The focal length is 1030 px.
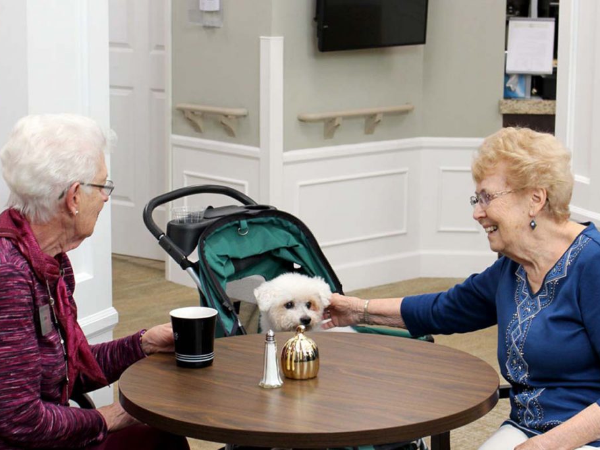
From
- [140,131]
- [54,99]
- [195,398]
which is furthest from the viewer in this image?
[140,131]

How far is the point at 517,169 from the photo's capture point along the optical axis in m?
2.22

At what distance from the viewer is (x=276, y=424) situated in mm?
1904

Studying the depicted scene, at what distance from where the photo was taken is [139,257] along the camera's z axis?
623 cm

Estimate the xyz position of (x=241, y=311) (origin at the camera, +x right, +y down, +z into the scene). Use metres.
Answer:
(-0.18, 0.27, 3.23)

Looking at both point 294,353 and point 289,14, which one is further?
point 289,14

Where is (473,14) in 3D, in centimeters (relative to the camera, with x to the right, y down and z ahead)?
(95, -115, 565)

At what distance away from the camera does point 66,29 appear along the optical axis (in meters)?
2.78

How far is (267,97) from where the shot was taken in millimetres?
5101

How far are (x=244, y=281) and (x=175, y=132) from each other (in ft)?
8.64

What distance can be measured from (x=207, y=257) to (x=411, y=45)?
3.08 meters

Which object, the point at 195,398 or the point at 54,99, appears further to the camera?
the point at 54,99

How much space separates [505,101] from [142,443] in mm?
3897

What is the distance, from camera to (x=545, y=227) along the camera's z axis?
2.25 m

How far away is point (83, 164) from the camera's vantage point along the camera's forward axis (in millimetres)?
2059

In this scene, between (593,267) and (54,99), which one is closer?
(593,267)

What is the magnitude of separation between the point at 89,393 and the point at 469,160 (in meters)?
3.25

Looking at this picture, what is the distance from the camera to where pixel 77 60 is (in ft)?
9.38

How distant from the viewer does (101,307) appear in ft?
10.2

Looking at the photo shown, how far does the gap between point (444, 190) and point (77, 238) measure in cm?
393

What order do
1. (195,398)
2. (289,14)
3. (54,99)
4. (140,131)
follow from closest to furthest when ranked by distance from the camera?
(195,398) → (54,99) → (289,14) → (140,131)

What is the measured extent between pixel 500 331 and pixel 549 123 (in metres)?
3.61

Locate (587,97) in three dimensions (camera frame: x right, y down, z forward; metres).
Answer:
(0.95, -0.42, 3.40)
